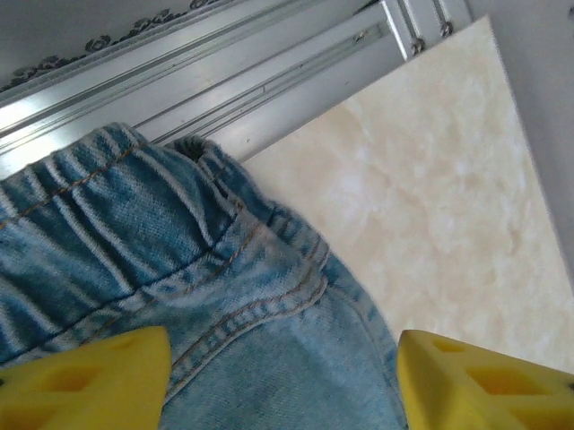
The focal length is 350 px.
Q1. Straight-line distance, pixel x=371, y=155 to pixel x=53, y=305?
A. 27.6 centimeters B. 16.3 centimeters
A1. B

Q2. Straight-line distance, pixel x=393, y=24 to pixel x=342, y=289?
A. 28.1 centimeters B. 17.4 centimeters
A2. B

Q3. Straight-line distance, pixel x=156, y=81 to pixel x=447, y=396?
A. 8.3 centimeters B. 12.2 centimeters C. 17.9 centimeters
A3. C

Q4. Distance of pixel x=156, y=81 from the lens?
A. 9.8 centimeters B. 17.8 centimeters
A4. B

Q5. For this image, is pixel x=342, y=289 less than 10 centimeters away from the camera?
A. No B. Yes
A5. A

